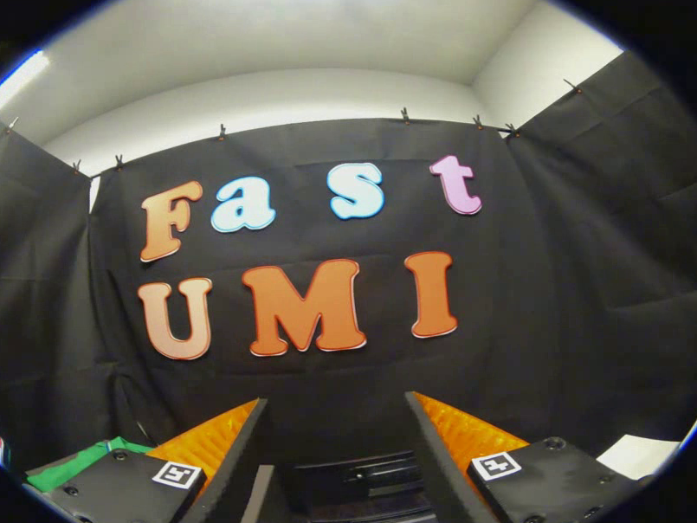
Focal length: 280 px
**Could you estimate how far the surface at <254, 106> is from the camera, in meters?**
I'd estimate 1.283 m.

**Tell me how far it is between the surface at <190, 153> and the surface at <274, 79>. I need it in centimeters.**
I'd say 81.8 cm.

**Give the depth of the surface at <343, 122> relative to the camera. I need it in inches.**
Approximately 46.9 in.

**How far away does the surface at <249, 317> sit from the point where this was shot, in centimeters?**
It's about 90.5 cm away.

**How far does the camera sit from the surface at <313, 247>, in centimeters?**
Its depth is about 98.1 cm.

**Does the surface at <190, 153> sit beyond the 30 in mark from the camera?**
yes

